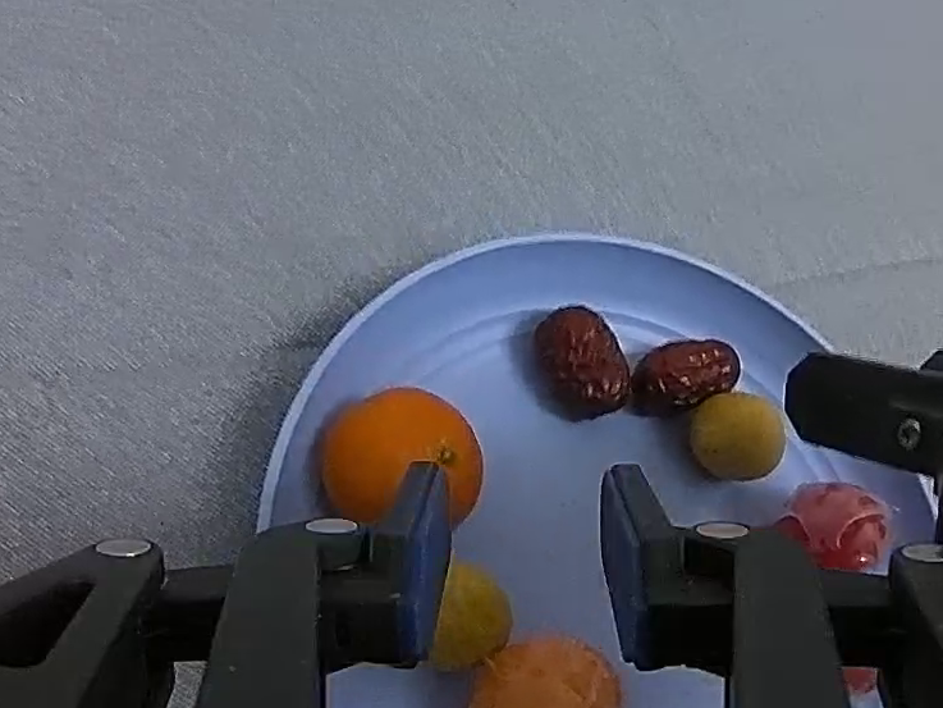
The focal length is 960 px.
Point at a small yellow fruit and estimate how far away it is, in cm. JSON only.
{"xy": [737, 434], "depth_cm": 26.3}
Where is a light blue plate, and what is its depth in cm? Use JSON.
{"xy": [686, 282], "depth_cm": 28.4}
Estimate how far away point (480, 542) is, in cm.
23.5
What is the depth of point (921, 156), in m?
0.414
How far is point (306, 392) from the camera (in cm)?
21.4
